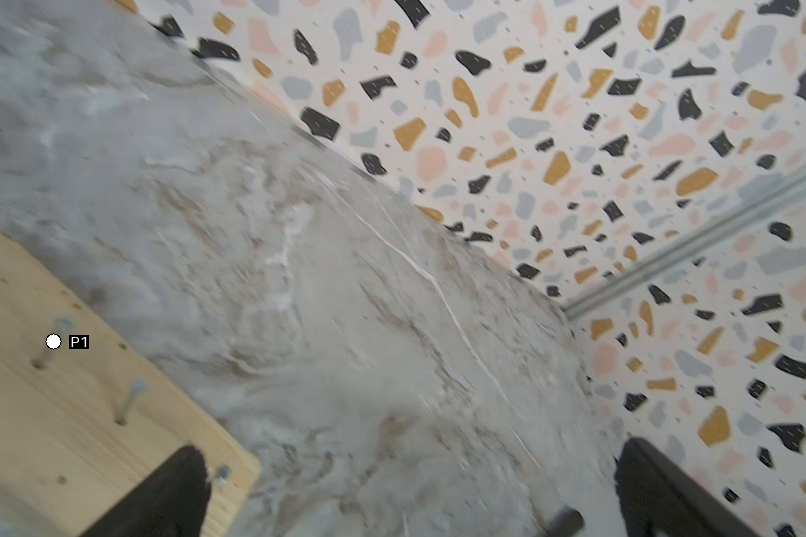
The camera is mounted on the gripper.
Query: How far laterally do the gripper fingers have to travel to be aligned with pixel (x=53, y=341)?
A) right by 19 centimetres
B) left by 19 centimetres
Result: B
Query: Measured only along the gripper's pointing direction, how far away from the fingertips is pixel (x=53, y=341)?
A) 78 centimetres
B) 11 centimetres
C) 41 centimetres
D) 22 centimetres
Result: B
